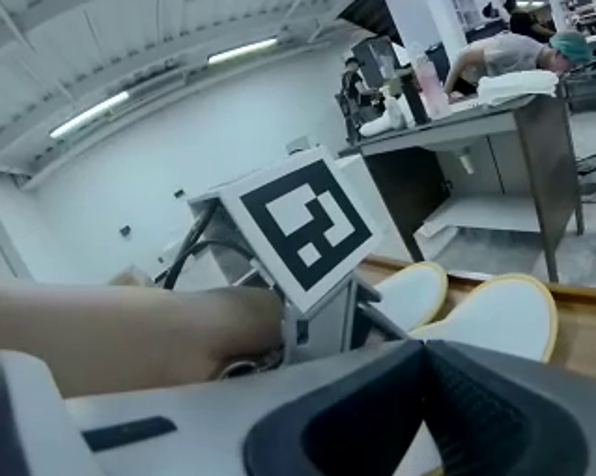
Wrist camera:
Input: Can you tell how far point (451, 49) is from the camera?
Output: 272.3cm.
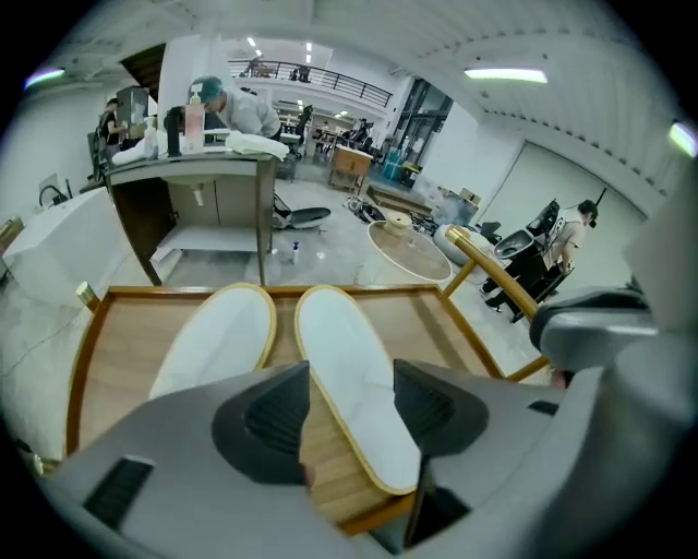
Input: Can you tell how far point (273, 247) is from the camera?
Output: 127.7cm.
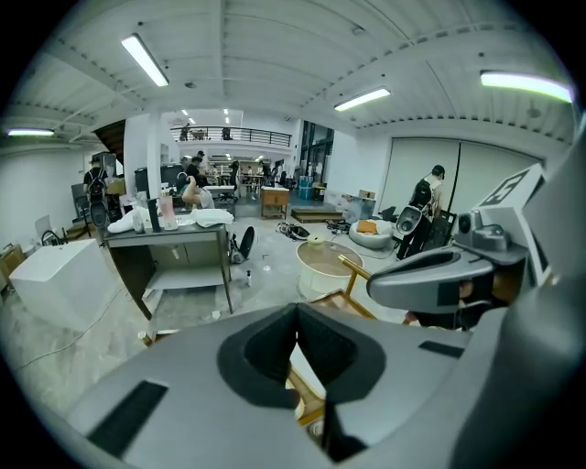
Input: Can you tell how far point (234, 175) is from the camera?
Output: 341.1cm.
